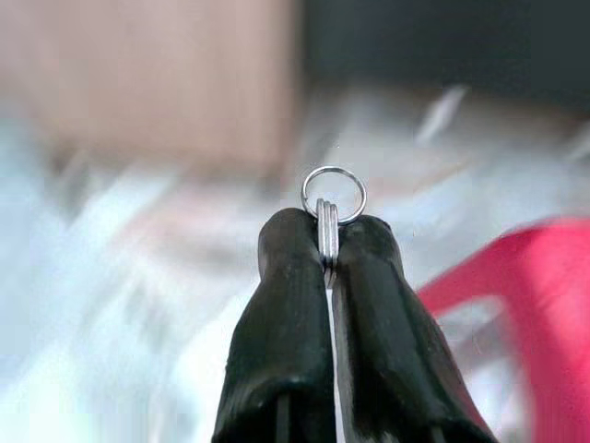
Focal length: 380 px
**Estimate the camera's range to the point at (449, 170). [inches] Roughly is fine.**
37

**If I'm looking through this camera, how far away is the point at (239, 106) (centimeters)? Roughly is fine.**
67

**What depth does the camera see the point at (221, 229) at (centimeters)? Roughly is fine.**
86

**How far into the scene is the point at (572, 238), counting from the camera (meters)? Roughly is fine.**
0.37

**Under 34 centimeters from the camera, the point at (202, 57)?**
No

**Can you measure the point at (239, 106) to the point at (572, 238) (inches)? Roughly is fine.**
21

